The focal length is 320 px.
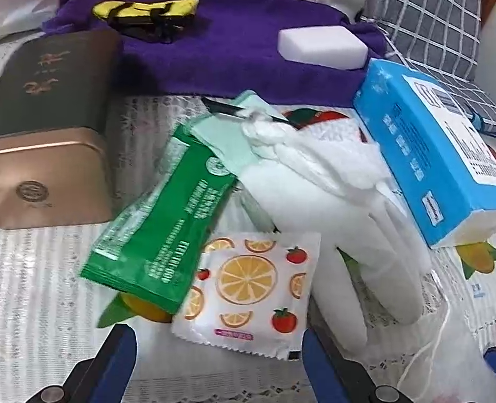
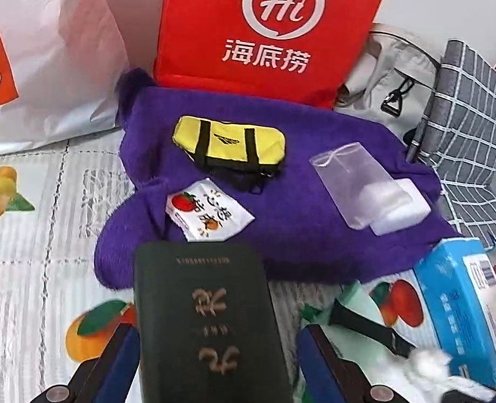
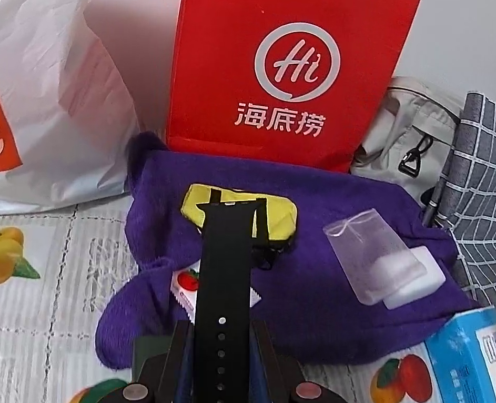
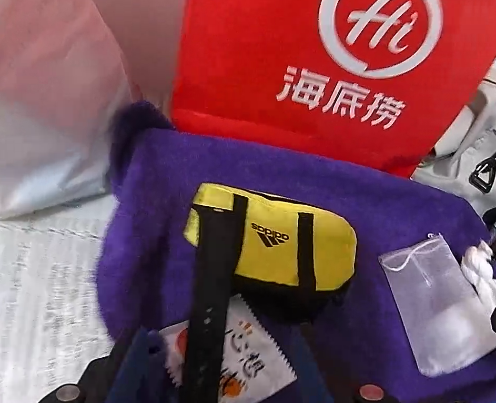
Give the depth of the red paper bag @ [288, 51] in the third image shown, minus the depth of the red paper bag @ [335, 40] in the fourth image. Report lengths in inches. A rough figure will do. 4 inches
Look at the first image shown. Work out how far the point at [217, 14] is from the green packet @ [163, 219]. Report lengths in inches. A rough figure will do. 12 inches
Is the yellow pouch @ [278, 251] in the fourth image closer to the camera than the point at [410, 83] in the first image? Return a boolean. true
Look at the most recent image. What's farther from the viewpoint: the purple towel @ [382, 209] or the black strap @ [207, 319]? the purple towel
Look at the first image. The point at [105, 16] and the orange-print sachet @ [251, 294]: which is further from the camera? the point at [105, 16]
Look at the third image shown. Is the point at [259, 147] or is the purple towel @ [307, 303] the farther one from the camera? the point at [259, 147]
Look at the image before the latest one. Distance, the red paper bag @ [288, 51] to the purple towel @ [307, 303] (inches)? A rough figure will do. 9 inches
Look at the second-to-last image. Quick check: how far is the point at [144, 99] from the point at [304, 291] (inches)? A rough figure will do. 12 inches
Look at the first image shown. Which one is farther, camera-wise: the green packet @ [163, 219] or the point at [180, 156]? the point at [180, 156]
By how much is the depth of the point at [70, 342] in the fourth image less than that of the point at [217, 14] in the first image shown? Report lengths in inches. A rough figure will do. 8 inches
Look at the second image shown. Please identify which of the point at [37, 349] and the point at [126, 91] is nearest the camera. the point at [37, 349]
